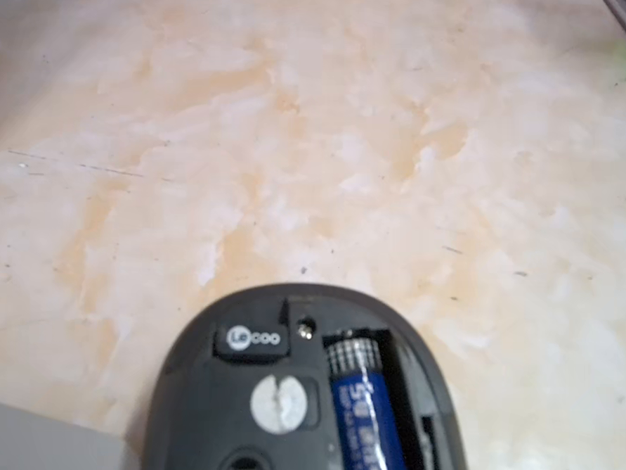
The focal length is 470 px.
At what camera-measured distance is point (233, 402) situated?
8.3 centimetres

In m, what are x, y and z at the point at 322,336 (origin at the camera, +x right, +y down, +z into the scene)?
(0.002, 0.019, 0.094)

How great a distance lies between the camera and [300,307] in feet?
0.32

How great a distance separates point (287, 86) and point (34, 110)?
10.9 cm

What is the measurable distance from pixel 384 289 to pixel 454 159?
7.0 centimetres

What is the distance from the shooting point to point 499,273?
0.487 feet

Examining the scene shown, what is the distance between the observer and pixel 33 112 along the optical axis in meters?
0.20

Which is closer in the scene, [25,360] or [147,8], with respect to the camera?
[25,360]

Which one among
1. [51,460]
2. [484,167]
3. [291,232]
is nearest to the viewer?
[51,460]

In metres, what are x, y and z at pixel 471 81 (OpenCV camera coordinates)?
(0.075, -0.067, 0.229)

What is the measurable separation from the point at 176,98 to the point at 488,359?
16.3 centimetres

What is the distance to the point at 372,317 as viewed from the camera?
99 millimetres

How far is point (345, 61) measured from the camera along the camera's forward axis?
0.24m

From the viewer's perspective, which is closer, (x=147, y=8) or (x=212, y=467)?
(x=212, y=467)

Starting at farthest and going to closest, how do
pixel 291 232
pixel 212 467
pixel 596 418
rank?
pixel 291 232 → pixel 596 418 → pixel 212 467

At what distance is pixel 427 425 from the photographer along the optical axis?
8.6 cm

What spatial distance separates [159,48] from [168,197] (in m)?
0.11

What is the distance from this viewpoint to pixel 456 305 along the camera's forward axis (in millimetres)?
139

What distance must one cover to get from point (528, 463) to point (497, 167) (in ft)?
0.35

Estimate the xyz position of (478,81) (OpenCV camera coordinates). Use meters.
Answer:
(0.078, -0.067, 0.229)

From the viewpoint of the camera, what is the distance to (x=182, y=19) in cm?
26.7

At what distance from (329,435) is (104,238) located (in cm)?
10.7

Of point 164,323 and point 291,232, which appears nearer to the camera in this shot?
point 164,323
